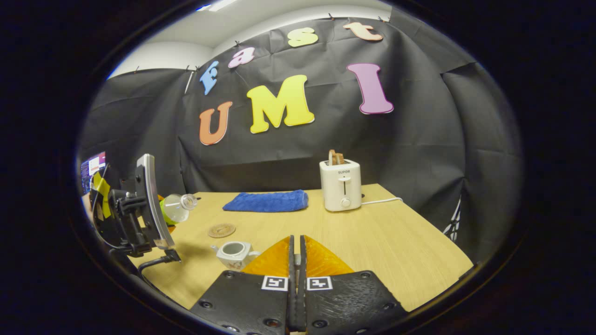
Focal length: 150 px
> Judging by the image, which way, down or up, should the white toaster @ (340, 176) go to reach the round coaster @ (222, 229)?
a: up
b: down
b
> The round coaster @ (222, 229) stays put; if you carried the white toaster @ (340, 176) there, would you move it right or left across the image?
a: right
b: left
b
> Does the white toaster @ (340, 176) come in wider than 5.4 cm?
a: No
b: Yes
b
